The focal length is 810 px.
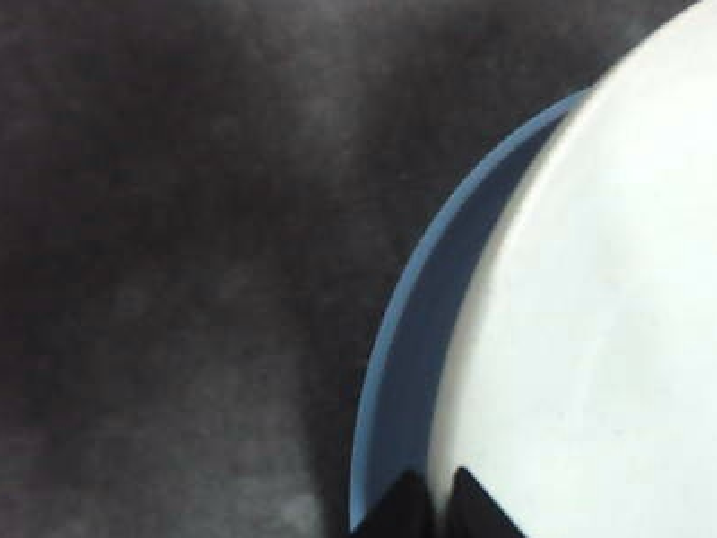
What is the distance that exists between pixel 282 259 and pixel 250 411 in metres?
0.034

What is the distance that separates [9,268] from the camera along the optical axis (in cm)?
16.7

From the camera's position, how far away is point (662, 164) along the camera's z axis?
0.142 meters

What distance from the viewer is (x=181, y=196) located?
0.586ft

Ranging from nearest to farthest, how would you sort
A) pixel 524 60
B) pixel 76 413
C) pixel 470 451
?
pixel 470 451 < pixel 76 413 < pixel 524 60

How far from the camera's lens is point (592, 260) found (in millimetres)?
136

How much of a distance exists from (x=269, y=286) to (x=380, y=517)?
8.5cm

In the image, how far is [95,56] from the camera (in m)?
0.178

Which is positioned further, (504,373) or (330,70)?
(330,70)

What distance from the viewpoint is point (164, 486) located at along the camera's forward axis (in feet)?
0.555

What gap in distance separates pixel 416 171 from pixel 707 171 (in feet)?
0.228

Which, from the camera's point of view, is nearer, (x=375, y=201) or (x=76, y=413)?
(x=76, y=413)

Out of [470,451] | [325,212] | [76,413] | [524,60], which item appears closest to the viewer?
[470,451]

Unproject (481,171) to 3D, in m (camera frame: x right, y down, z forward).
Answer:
(0.029, -0.023, 0.193)

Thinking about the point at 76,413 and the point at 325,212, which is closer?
the point at 76,413

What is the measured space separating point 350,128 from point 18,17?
7.1 centimetres

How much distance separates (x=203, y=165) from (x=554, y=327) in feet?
0.288

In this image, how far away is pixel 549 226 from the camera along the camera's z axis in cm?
13.0

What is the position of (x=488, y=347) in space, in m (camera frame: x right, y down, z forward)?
(0.020, 0.012, 0.125)

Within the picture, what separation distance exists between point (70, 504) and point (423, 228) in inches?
3.76

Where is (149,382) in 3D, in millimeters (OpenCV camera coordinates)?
(-42, 23, 171)

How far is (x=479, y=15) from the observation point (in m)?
0.206

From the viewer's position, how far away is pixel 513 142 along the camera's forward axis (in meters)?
0.195
